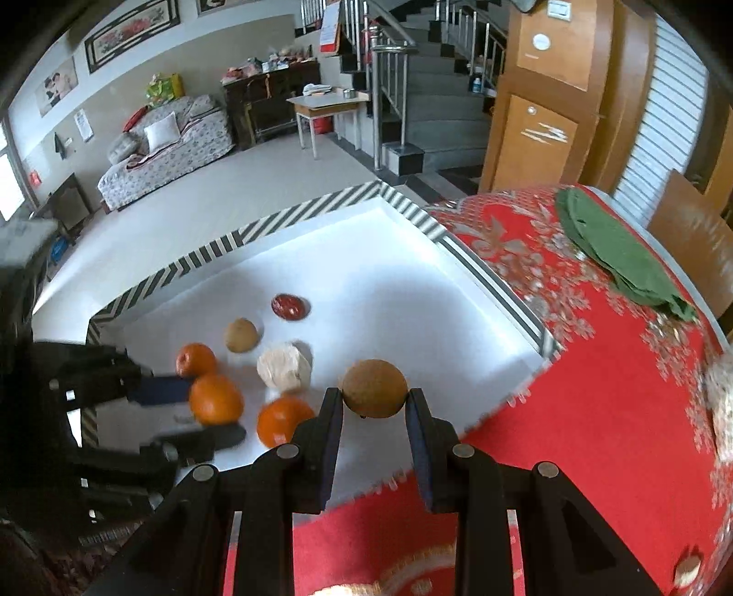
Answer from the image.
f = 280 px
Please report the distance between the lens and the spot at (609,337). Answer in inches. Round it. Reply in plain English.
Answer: The camera sees the spot at (609,337) at a depth of 8in.
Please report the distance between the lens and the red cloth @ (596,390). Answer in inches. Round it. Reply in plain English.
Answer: The camera sees the red cloth @ (596,390) at a depth of 7in.
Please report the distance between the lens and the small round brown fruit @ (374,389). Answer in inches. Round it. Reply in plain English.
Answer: The camera sees the small round brown fruit @ (374,389) at a depth of 4in.
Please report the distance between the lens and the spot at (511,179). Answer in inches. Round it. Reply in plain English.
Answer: The camera sees the spot at (511,179) at a depth of 35in.
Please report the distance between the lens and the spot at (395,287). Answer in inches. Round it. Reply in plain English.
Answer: The camera sees the spot at (395,287) at a depth of 9in.
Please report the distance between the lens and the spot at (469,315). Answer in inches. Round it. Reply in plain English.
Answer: The camera sees the spot at (469,315) at a depth of 8in.
